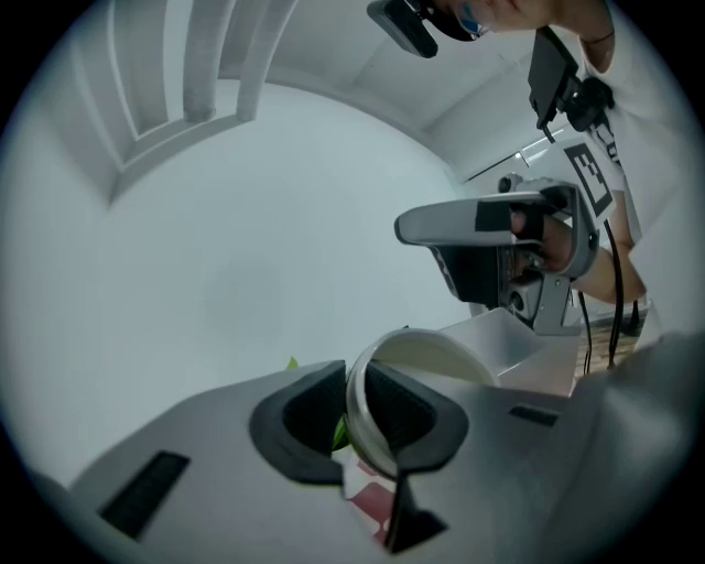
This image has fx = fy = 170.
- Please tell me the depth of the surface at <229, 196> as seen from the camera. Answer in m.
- approx. 0.412 meters
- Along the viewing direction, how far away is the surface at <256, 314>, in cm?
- approx. 39.6 centimeters
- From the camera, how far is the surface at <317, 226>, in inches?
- approx. 21.4 inches
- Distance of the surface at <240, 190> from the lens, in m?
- approx. 0.434 meters
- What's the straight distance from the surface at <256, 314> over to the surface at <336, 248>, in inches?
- approx. 12.9 inches
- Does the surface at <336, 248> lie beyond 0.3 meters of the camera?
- yes
